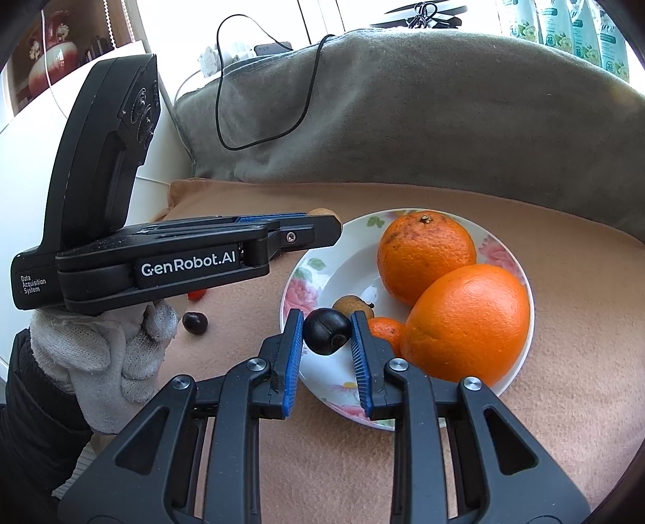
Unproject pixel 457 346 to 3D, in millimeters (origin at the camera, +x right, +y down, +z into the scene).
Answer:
(53, 36, 83)

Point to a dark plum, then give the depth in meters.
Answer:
(327, 331), 0.105 meters

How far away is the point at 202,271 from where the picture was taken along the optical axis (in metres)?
0.073

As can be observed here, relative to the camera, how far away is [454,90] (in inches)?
6.34

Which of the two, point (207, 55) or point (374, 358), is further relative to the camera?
point (207, 55)

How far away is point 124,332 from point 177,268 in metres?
0.062

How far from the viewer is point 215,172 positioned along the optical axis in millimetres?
426

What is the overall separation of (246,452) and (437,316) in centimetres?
8.8

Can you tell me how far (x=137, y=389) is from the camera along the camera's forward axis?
0.089 metres

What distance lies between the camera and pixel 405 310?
0.173 m

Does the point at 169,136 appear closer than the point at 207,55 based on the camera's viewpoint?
No

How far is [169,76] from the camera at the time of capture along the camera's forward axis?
1.086 feet

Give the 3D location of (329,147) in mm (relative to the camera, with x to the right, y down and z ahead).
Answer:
(6, -118, 259)

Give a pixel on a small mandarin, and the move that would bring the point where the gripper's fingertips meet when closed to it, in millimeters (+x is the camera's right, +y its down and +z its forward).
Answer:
(383, 329), offset (33, 6, 4)

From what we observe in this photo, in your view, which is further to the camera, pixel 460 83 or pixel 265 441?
pixel 460 83

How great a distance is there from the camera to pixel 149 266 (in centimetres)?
6.2

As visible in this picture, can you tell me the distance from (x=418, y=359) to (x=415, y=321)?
0.018 metres

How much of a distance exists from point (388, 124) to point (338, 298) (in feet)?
0.558

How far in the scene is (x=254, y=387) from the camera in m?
0.068
